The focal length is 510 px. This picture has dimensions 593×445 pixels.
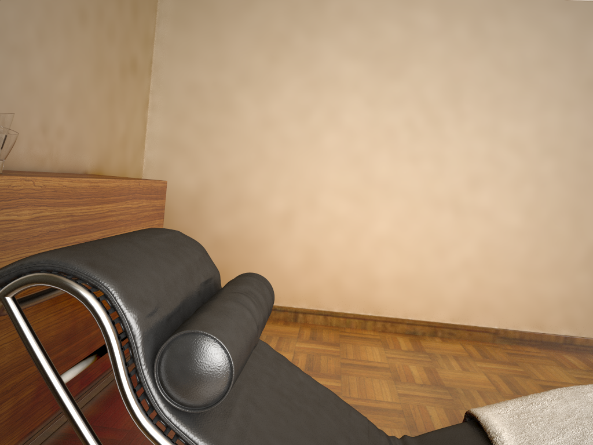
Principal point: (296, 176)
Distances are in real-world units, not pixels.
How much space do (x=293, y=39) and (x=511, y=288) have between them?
2223 mm

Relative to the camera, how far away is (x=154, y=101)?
11.8 ft

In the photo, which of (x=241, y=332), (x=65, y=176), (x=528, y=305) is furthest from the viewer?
(x=528, y=305)

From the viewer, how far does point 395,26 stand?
3.48 meters

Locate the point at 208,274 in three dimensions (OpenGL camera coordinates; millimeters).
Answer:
(-211, -237, -1233)

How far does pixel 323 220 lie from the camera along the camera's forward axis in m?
3.49

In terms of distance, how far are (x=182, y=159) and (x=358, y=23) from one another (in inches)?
60.3

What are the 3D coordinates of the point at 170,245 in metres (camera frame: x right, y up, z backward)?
(-0.29, -0.16, -1.17)

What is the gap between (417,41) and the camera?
3465 millimetres

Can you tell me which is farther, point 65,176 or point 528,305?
point 528,305

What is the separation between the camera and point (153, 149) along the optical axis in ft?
11.7

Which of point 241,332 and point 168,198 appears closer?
point 241,332

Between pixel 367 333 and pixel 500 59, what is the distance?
2025 millimetres

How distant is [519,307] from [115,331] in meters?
3.19

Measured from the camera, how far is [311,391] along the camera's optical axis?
1244 millimetres

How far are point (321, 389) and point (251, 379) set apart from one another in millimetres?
274

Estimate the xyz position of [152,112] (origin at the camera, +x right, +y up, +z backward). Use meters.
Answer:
(-1.01, 0.45, -3.58)

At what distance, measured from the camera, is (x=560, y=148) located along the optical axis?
3.39 m

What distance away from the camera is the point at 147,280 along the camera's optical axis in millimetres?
914

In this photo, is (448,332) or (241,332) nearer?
(241,332)

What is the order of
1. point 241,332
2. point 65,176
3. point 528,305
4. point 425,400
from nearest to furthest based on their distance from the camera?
point 241,332 → point 65,176 → point 425,400 → point 528,305

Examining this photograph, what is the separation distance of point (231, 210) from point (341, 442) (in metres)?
2.51

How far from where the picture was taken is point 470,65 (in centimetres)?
344
